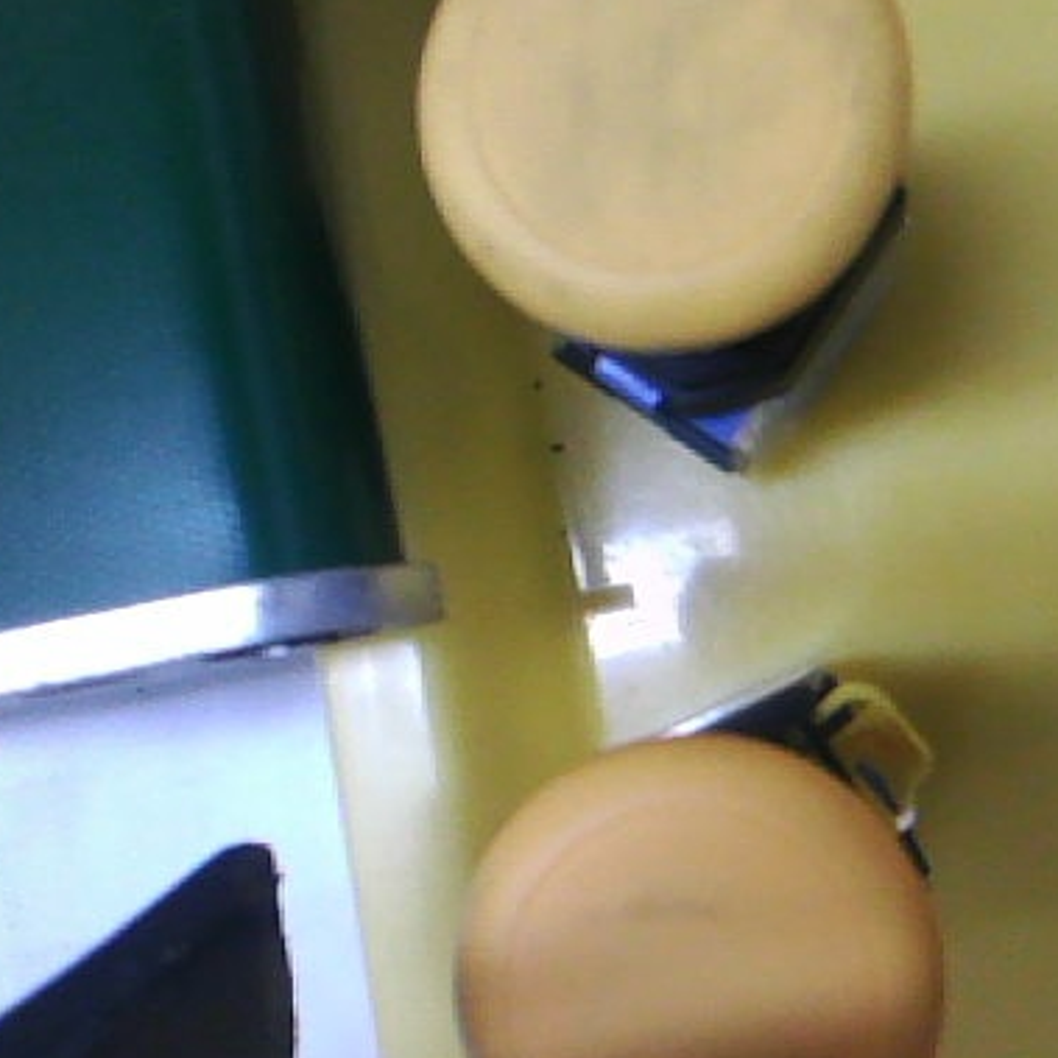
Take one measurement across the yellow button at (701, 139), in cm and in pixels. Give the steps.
Physical size: about 3.9 cm
Opposite edges: (420, 139), (905, 139)
Size in pixels = 905 - 420 = 485 px
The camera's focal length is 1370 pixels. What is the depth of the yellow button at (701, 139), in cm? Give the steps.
Depth = focal length * physical size / size in pixels = 1370 * 3.9 / 485 = 11.0 cm
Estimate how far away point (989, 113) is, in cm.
18.2
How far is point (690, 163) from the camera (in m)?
0.107
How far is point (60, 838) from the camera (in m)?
0.191
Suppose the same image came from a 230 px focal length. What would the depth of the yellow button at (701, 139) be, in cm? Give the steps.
Depth = focal length * physical size / size in pixels = 230 * 3.9 / 485 = 1.8 cm
